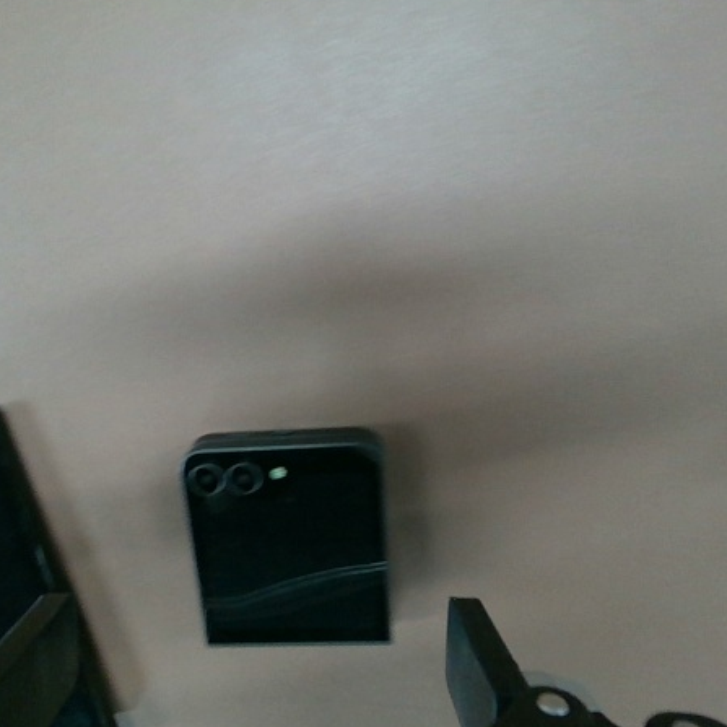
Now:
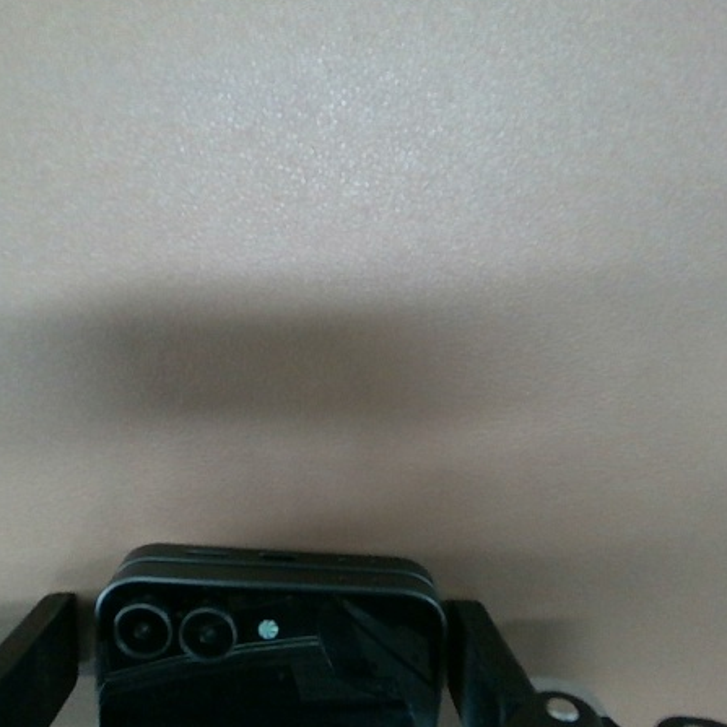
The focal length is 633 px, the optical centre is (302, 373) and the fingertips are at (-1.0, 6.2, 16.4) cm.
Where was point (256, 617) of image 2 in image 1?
[272, 465]
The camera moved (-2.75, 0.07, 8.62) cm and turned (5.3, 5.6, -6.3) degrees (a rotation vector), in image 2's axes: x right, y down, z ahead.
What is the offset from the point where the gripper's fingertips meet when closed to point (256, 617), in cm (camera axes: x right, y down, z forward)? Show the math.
In image 1: (272, 465)
Lens distortion: small
Corrected for the turn = (272, 465) rotated by (-5.3, -5.6, 6.3) degrees = (195, 520)
Parallax in y = 520 − 617 = -97 px
Pixels from centre = 520 − 373 = 147 px
Depth = (focal length × move down − pixels from centre × move ahead) ÷ parallax = (633 × 0.07 − 147 × 8.62) ÷ (-97) = (44.31 − 1267.14) ÷ (-97) = -1222.83 ÷ (-97) = 12.6 cm
Right of the camera = (x − centre x) × depth ÷ focal length = (256 − 302) × 12.6 ÷ 633 = -0.9 cm
Down from the camera = (y − centre y) × depth ÷ focal length = (617 − 373) × 12.6 ÷ 633 = 4.9 cm
Offset = (right, down, depth) − fingertips = (-0.9, 4.9, 12.6) − (-1.0, 6.2, 16.4) = (0.1, -1.3, -3.8) cm
Between the fingers? maybe
